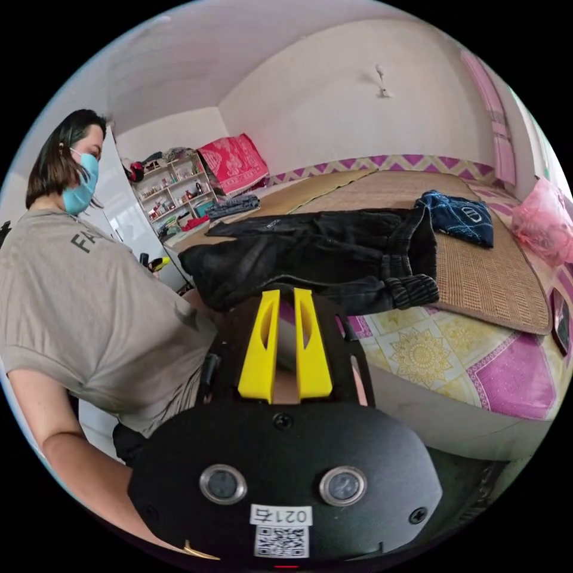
closest to lens, the point at (x=318, y=157) or the point at (x=304, y=175):
the point at (x=318, y=157)
more distant of the point at (x=250, y=175) / the point at (x=209, y=159):
the point at (x=250, y=175)
viewer distance to the point at (x=157, y=247):
2.08 m
direct distance the point at (x=322, y=147)–the point at (x=157, y=247):
2.90 m
depth reading for the point at (x=322, y=147):
1.92 m
the point at (x=343, y=157) z distance from camera:
1.83 m
d(the point at (x=209, y=159), the point at (x=304, y=175)):
1.74 m
measured distance the point at (x=343, y=157) to the point at (x=250, y=175):
1.78 m
